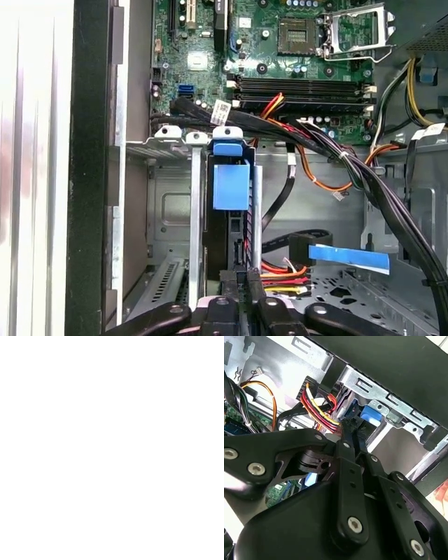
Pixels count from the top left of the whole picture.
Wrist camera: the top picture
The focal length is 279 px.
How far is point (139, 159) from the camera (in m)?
0.27
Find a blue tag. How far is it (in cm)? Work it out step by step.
Pixel: (349, 259)
Edge pixels: (308, 252), (389, 264)
Span in the image = sqrt((389 - 308)^2 + (264 - 252)^2) = 82 px
True span ≈ 3.4 cm
Depth = focal length * true span / span in the image = 279 * 3.4 / 82 = 11.6 cm
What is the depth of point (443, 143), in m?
0.21
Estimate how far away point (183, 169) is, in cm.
31.1
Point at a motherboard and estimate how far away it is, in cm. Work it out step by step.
Pixel: (280, 41)
Edge pixels: (152, 72), (371, 72)
Span in the image = 371 - 152 = 219 px
True span ≈ 24.0 cm
Depth = focal length * true span / span in the image = 279 * 24.0 / 219 = 30.6 cm
